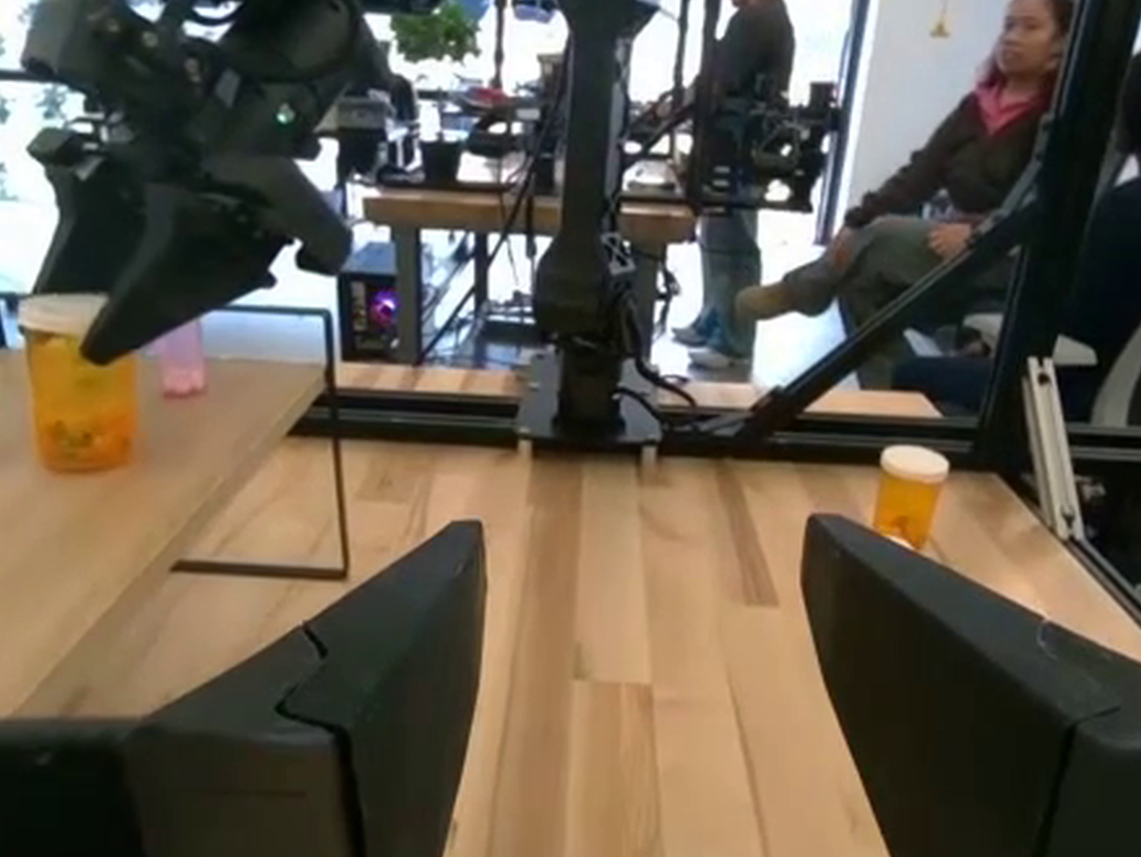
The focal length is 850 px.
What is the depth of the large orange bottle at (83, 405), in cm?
36.6
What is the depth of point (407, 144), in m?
2.362
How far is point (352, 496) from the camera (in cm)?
66.0
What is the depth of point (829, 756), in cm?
43.0
